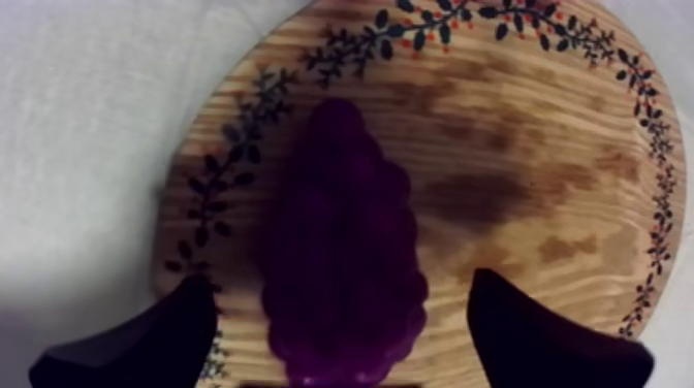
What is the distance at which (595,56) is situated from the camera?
0.152 metres

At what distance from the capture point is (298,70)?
0.456 ft

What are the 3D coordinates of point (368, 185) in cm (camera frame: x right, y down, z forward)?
(0.3, -0.3, 12.9)

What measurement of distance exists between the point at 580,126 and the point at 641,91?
0.044 meters

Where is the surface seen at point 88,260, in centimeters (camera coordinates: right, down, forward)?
(-12.6, 3.1, 15.5)

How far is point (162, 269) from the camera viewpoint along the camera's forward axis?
0.501 feet

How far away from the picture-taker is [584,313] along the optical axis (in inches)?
8.22

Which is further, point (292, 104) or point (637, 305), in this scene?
point (637, 305)

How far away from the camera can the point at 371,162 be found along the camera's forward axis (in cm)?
13.1

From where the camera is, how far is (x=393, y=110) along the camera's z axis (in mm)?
152

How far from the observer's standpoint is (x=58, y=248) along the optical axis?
0.151 meters

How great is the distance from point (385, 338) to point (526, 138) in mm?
105

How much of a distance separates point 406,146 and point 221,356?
12.9 cm

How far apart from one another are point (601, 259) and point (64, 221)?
0.278m

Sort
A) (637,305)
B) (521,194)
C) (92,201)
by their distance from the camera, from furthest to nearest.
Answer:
(637,305) > (521,194) > (92,201)

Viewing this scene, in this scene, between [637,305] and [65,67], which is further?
[637,305]

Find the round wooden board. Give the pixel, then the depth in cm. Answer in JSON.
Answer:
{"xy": [515, 134], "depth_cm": 16.4}

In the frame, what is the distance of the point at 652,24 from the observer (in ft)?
0.505
